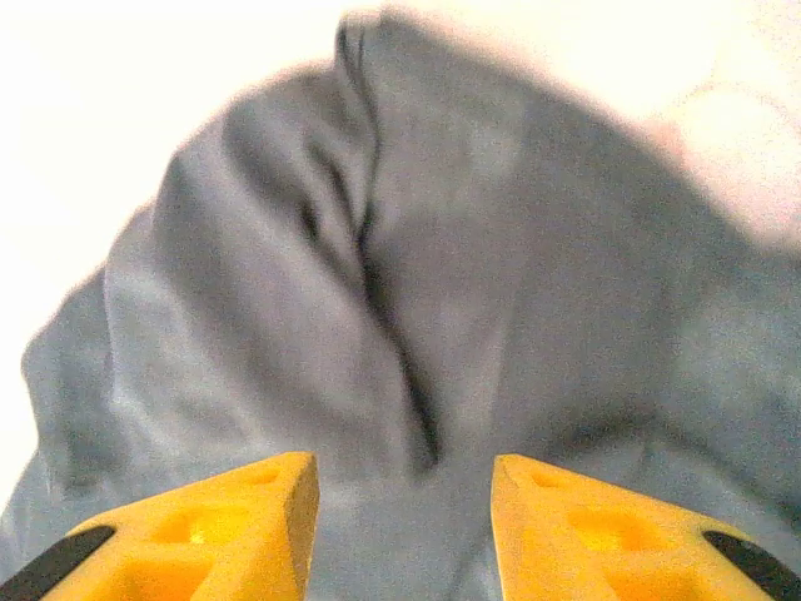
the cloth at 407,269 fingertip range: 8 centimeters
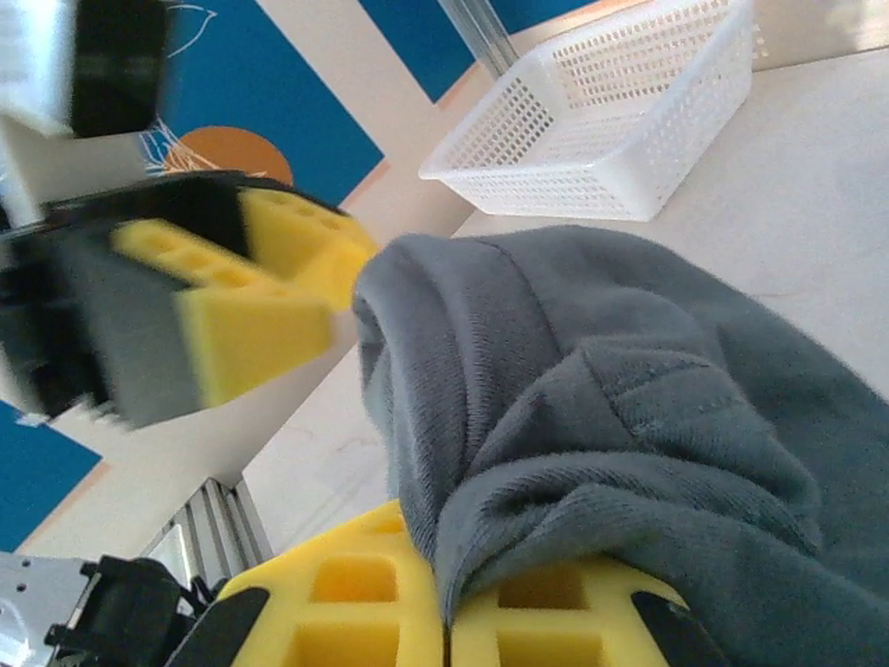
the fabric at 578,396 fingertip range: 3 centimeters
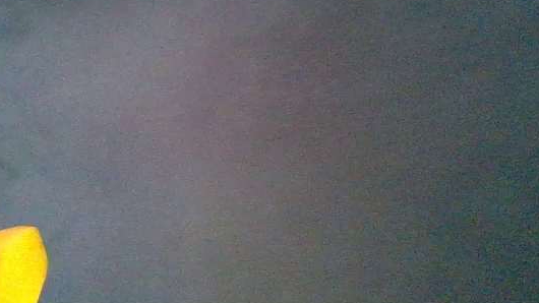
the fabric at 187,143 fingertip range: 10 centimeters
